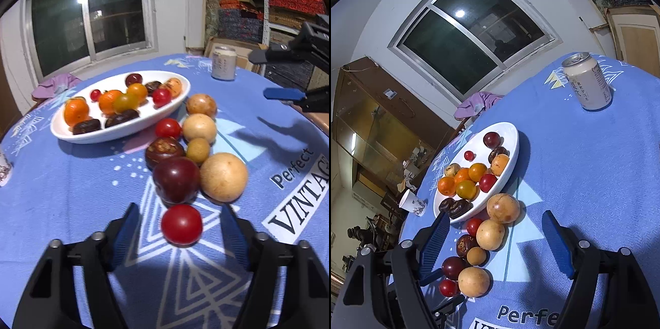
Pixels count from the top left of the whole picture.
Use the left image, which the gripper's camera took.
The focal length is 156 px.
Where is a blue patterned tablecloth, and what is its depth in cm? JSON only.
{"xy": [55, 202], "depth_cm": 13.5}
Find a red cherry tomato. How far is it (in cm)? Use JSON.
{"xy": [182, 224], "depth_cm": 9.9}
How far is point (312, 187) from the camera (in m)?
0.132
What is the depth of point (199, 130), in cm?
16.8
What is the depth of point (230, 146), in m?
0.182
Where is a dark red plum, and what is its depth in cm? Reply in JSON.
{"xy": [176, 178], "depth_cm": 11.5}
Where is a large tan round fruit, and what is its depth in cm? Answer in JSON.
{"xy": [224, 176], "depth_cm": 12.1}
